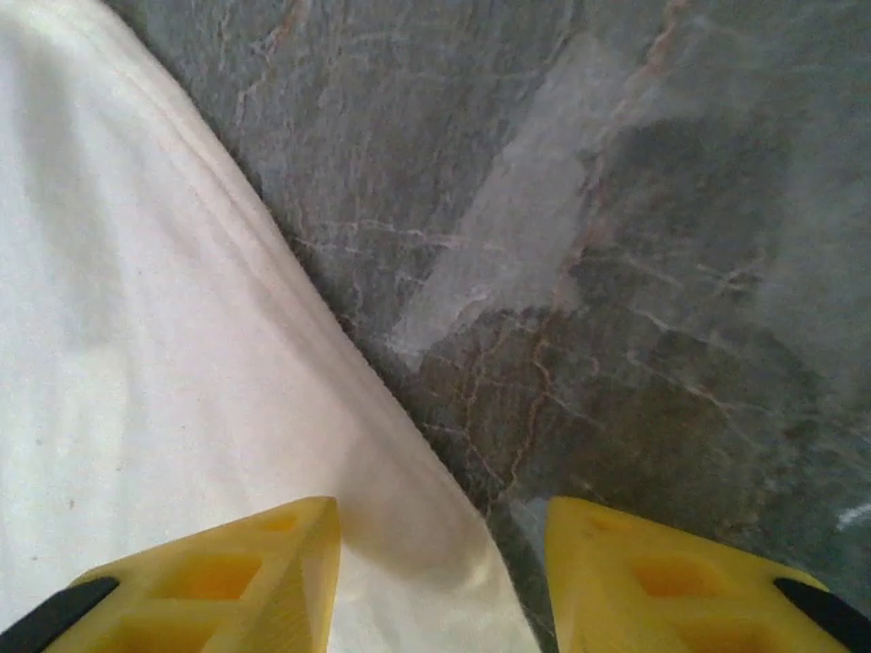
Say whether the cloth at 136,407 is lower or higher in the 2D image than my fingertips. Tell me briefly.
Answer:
In the 2D image, the cloth at 136,407 appears higher than the fingertips.
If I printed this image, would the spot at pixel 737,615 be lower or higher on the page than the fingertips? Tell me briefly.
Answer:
The spot at pixel 737,615 is lower in the image.
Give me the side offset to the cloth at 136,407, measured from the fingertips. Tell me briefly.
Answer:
7.6 centimetres left, roughly.
